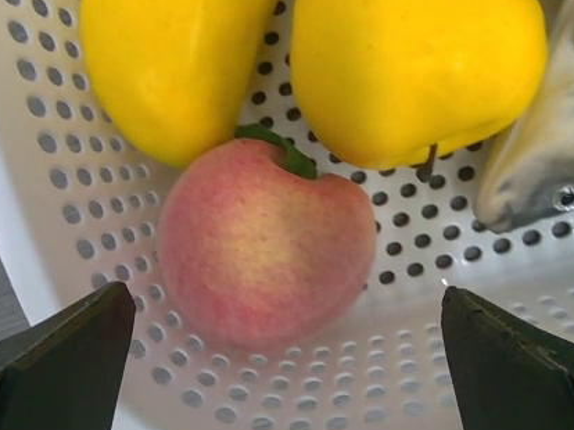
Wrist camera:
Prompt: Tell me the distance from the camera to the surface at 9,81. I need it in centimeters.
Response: Around 15.9 cm

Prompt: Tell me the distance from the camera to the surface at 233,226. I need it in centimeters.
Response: Around 15.5 cm

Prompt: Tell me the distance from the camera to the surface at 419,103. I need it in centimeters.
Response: Around 15.0 cm

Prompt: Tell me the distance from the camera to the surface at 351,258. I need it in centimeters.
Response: Around 15.7 cm

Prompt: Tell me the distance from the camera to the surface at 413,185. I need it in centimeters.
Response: Around 21.7 cm

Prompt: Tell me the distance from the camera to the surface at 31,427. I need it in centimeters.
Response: Around 9.1 cm

